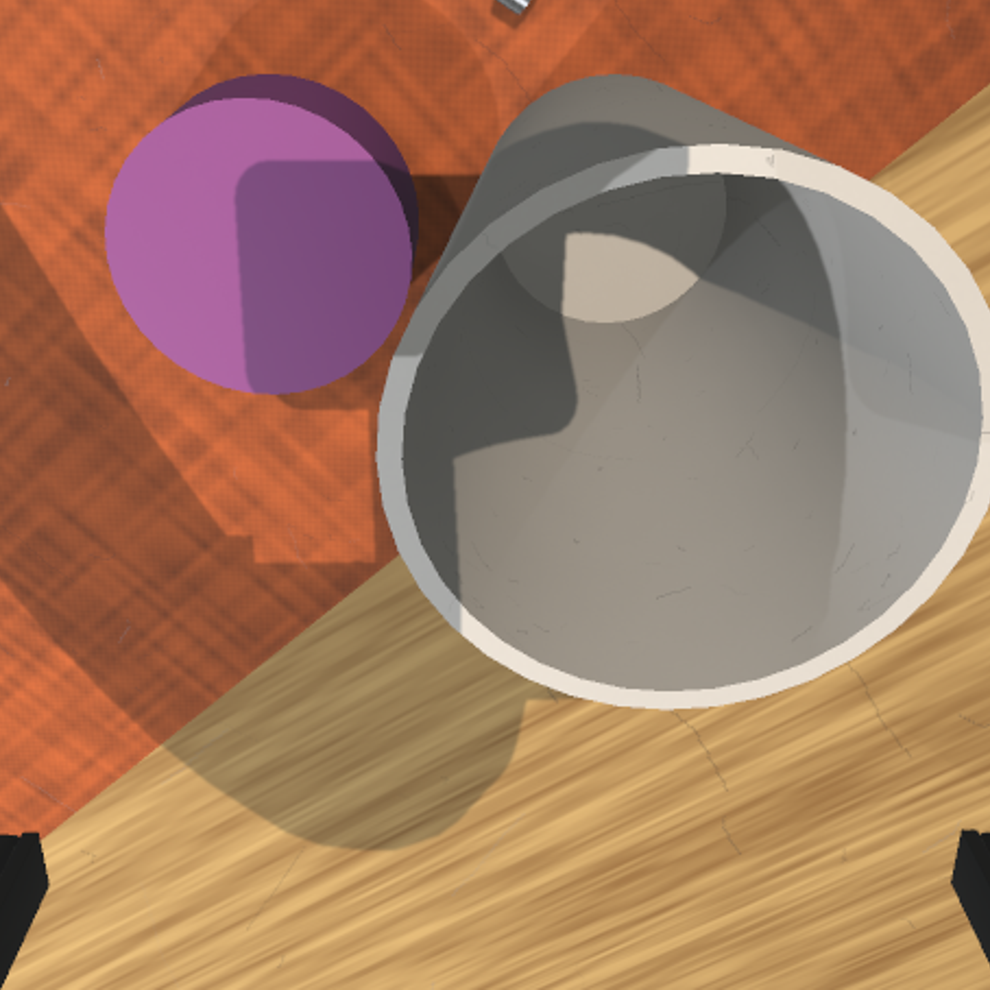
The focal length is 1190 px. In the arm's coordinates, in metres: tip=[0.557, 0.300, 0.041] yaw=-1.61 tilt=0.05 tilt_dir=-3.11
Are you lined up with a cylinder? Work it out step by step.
Cylinder: at (264, 234)
Where the gripper would land: (496, 452)
Error right in the image ≈ -0.042 m
Error up in the image ≈ 0.021 m
Image right, in the arm's axes = (cos(yaw), sin(yaw)) = (cos(-1.61), sin(-1.61)) = (-0.039, -0.999)
Image up, in the arm's axes = (-sin(yaw), cos(yaw)) = (0.999, -0.039)
Move = error right × image right + error up × image up = -0.042 × (-0.039, -0.999) + 0.021 × (0.999, -0.039) = (0.023, 0.041) m
Target = tip + move = (0.557, 0.300) + (0.023, 0.041) = (0.580, 0.341) m
Distance to move = √(0.023² + 0.041²) = 0.047 m
Lined up (within 0.02 m)? 0.047 ≥ 0.02, so no
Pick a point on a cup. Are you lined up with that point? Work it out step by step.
Cup: at (685, 406)
Where the gripper would land: (496, 452)
Error right in the image ≈ 0.034 m
Error up in the image ≈ -0.006 m, ignoring height (the point only appears above the landing spot because of the viewpoint)
Image right, in the arm's axes = (cos(yaw), sin(yaw)) = (cos(-1.61), sin(-1.61)) = (-0.039, -0.999)
Image up, in the arm's axes = (-sin(yaw), cos(yaw)) = (0.999, -0.039)
Move = error right × image right + error up × image up = 0.034 × (-0.039, -0.999) + (-0.006) × (0.999, -0.039) = (-0.007, -0.034) m
Target = tip + move = (0.557, 0.300) + (-0.007, -0.034) = (0.550, 0.266) m
Distance to move = √((-0.007)² + (-0.034)²) = 0.035 m
Lined up (within 0.02 m)? 0.035 ≥ 0.02, so no
